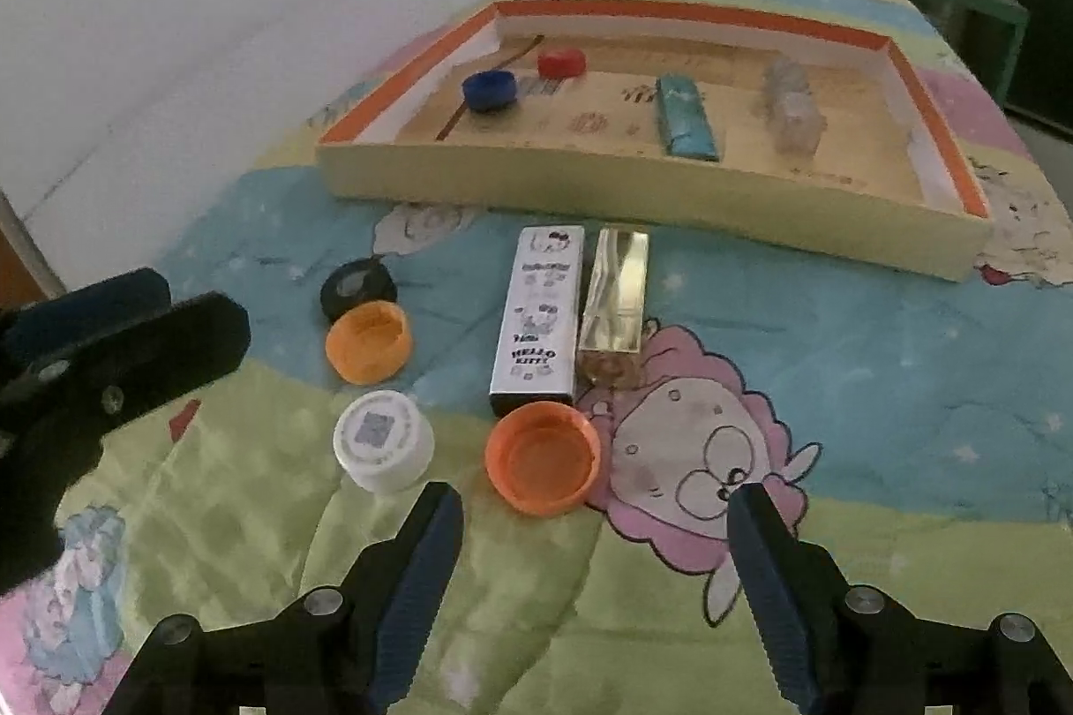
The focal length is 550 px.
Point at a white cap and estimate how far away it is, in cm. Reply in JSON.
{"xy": [385, 440], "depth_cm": 14.7}
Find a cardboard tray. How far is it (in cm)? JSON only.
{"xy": [654, 198], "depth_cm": 20.3}
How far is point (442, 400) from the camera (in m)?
0.169
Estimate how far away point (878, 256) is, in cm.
19.4
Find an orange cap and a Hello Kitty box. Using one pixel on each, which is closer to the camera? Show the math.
Orange cap: at (544, 460), depth ≈ 14.6 cm
Hello Kitty box: at (541, 317), depth ≈ 17.4 cm
Comparison: 14.6 < 17.4
Closer: orange cap
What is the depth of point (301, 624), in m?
0.065
